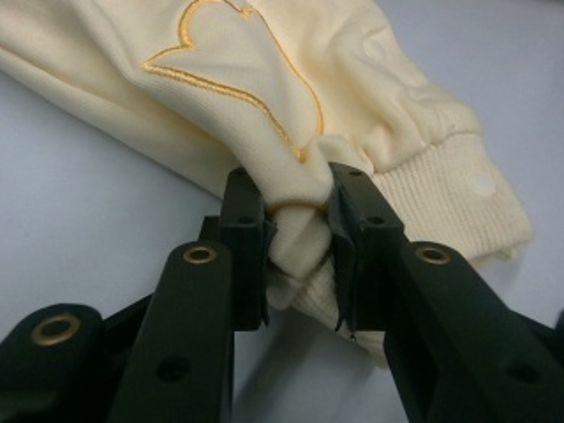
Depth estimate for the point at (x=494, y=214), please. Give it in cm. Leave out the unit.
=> 10.7
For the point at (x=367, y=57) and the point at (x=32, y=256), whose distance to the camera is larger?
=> point at (x=367, y=57)
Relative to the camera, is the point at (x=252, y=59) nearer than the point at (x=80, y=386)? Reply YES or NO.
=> NO.
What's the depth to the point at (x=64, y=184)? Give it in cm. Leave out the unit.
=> 11.0
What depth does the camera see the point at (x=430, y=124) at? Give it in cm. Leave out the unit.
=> 11.3
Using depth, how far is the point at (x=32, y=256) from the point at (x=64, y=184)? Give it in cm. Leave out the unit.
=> 2.3
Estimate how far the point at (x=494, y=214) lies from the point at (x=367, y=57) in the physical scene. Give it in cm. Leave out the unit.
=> 6.1
